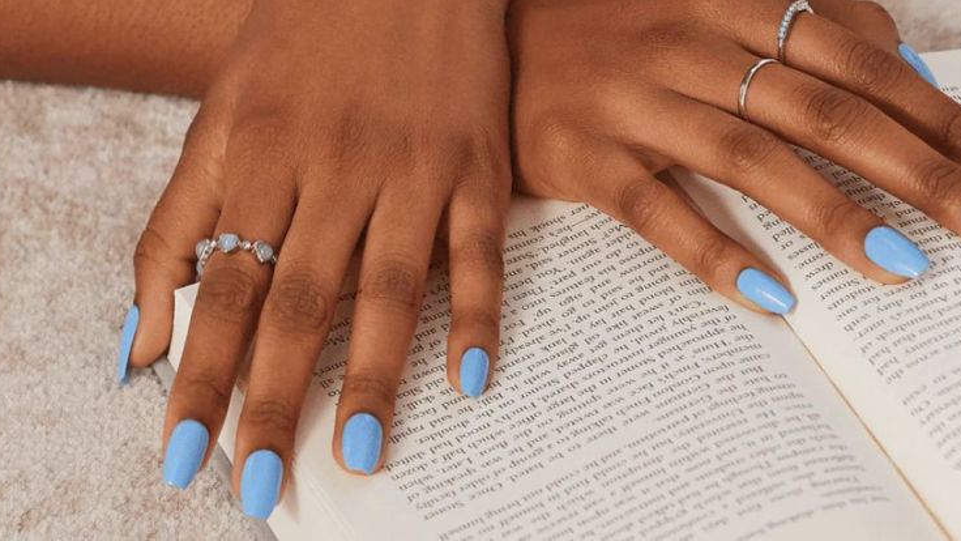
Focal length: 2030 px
the ring near (231, 247) span ... 2 centimeters.
the ring near (231, 247) depth ... 52 centimeters.
